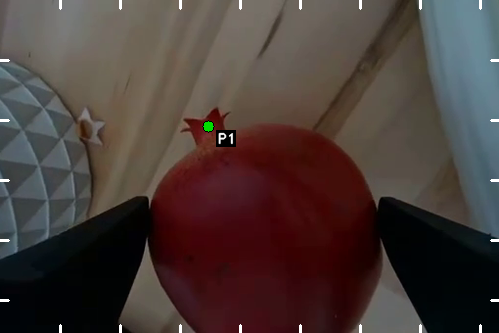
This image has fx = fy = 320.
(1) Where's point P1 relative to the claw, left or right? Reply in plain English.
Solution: For point P1, it's left.
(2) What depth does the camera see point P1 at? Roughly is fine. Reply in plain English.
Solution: It's about 0.12 m away.
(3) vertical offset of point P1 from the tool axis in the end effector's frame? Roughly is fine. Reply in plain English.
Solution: 0.03 m up relative to the gripper axis.
